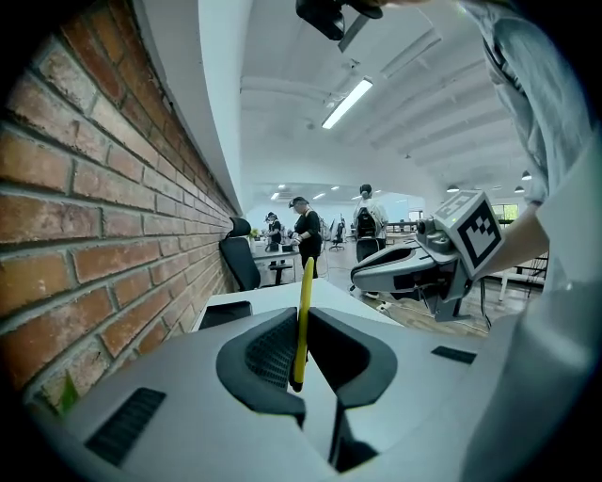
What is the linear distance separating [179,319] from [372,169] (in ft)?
15.663

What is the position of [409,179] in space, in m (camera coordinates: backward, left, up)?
(-4.126, -3.847, 2.144)

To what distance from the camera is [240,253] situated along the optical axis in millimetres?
1279

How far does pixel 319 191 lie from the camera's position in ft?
13.886

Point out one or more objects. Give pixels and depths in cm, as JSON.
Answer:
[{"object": "strip", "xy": [303, 315], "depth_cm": 10.5}]

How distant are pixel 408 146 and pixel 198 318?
5.582 m

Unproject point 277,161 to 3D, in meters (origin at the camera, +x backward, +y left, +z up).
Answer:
(-2.999, 0.535, 1.791)

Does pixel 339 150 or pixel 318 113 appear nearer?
pixel 318 113

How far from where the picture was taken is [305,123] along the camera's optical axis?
238.5 cm

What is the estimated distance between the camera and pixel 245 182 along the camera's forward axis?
2945 millimetres

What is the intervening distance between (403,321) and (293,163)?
3527 mm

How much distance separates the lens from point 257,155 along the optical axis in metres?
2.827

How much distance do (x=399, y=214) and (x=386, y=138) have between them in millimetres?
2616

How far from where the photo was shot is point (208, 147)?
495 millimetres

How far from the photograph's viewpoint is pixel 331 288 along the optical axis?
66.3cm

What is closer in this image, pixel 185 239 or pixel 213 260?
pixel 185 239

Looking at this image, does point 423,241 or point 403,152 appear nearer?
point 423,241

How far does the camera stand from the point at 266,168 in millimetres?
2982
